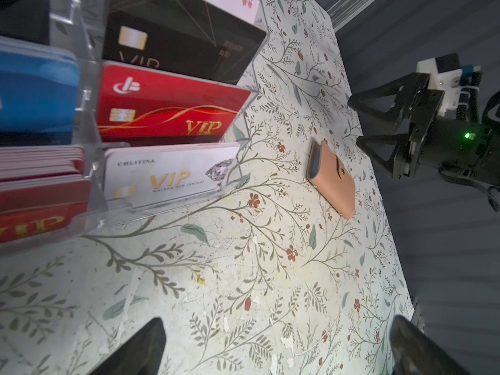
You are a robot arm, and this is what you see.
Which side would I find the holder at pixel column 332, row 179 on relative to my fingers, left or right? Right, as far as I can tell.
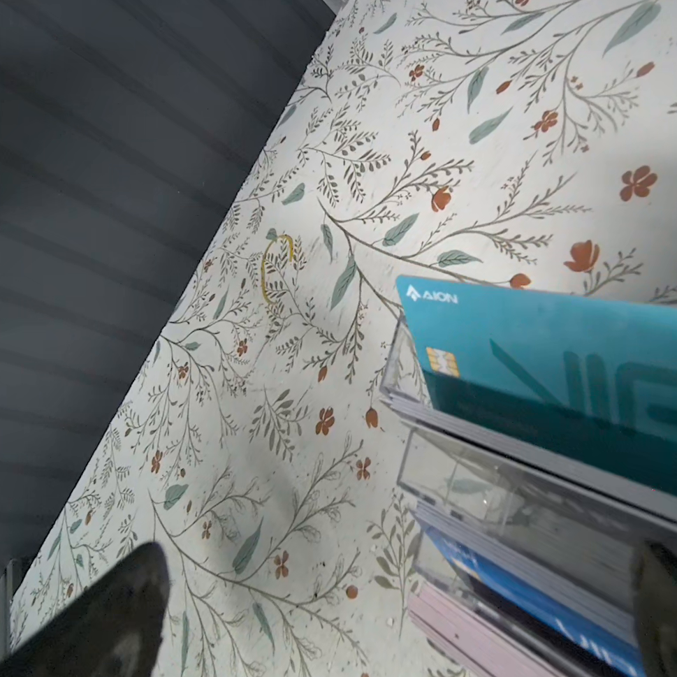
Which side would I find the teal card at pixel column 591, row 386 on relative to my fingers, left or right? Right, as far as I can tell.
